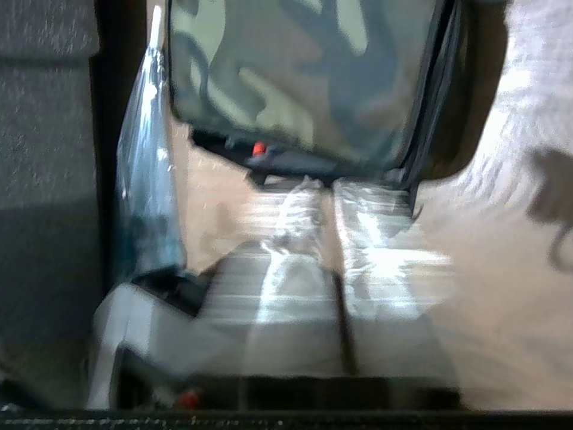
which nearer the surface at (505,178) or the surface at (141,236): the surface at (505,178)
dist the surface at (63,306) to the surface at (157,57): 51.7cm
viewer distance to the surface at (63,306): 77.0cm
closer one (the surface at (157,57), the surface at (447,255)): the surface at (447,255)
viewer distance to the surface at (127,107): 78.8cm
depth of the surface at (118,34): 72.4cm
